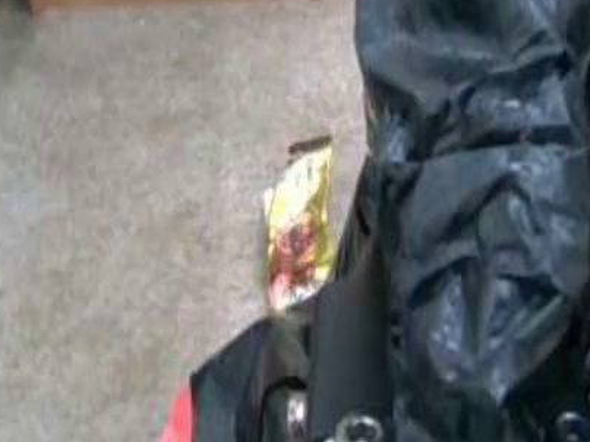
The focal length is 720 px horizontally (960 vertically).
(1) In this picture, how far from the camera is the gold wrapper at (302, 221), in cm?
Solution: 69.7
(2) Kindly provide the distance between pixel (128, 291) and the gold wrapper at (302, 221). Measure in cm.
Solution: 17.0
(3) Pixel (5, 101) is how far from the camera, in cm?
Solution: 85.1
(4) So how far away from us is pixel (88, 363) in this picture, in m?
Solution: 0.625
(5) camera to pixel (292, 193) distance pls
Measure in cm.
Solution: 71.8
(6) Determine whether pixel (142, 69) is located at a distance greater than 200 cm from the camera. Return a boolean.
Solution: False
